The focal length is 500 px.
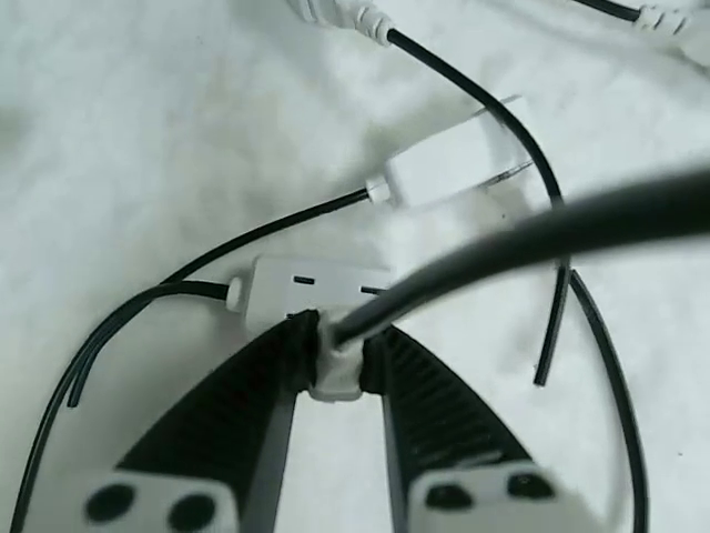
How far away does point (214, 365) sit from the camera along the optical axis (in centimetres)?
17.6

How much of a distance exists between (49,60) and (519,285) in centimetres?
20.5

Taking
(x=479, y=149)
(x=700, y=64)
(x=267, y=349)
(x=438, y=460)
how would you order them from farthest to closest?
(x=700, y=64) > (x=479, y=149) > (x=267, y=349) > (x=438, y=460)

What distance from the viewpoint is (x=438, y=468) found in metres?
0.08

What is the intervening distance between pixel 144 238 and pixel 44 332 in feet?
0.16

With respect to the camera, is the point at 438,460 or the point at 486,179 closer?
the point at 438,460

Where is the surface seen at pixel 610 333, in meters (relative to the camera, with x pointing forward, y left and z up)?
(0.172, -0.089, -0.025)

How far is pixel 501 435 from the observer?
3.57 inches

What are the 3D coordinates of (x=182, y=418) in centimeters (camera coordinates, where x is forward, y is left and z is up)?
(9.4, 3.1, -2.9)

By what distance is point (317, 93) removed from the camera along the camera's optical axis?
196 millimetres

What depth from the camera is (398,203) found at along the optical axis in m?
0.17

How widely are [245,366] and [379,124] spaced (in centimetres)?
11.5

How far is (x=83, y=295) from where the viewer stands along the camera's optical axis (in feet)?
0.60

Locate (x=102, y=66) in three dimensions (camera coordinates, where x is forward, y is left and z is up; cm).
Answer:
(20.4, 9.9, 7.8)

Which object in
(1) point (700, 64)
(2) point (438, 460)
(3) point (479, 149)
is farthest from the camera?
(1) point (700, 64)

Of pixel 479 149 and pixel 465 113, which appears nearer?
pixel 479 149

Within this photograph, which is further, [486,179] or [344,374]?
[486,179]

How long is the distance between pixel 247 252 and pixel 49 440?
3.64 inches

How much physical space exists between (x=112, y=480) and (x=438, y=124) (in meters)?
0.16

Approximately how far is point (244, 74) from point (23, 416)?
148mm

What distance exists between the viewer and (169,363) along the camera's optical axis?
17.6 centimetres

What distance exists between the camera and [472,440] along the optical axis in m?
0.09

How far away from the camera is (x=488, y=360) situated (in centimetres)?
17.2
